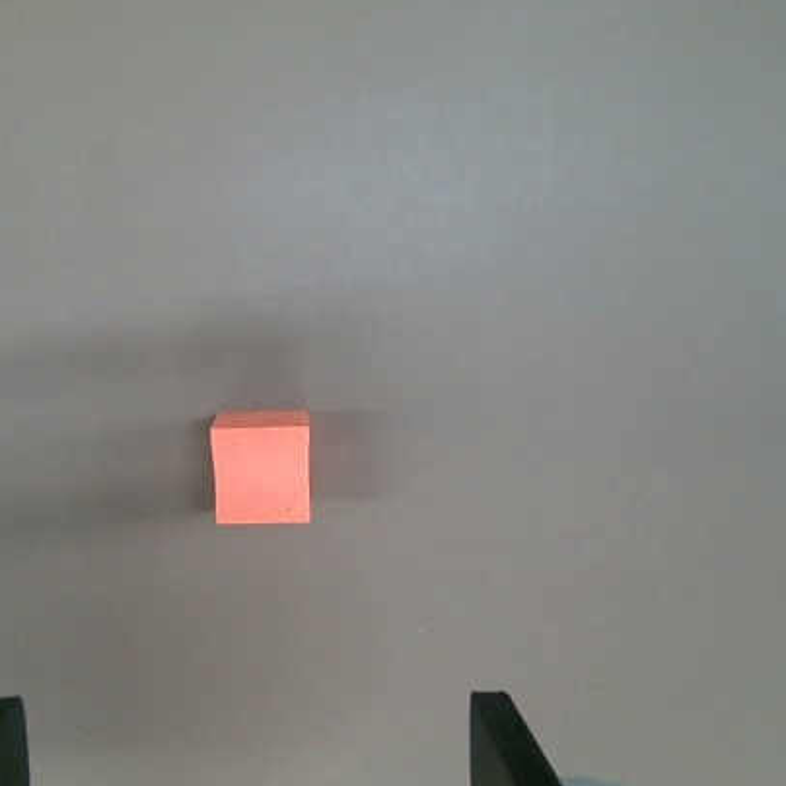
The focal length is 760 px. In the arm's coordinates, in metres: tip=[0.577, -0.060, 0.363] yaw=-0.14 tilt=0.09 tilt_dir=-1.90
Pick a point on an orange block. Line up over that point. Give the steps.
Orange block: pixel (261, 467)
Spot straight below the gripper: (284, 429)
Error right in the picture ≈ -0.015 m
Error up in the picture ≈ -0.024 m
Picture right, in the arm's axes = (cos(yaw), sin(yaw)) = (cos(-0.14), sin(-0.14)) = (0.990, -0.140)
Picture up, in the arm's axes = (-sin(yaw), cos(yaw)) = (0.140, 0.990)
Move = error right * picture right + error up * picture up = -0.015 * (0.990, -0.140) + (-0.024) * (0.140, 0.990) = (-0.018, -0.022) m
Goal = tip + move = (0.577, -0.060) + (-0.018, -0.022) = (0.559, -0.082) m
Distance to move = sqrt((-0.018)^2 + (-0.022)^2) = 0.028 m
Lined up already (within 0.02 m)? 0.028 >= 0.02, so no
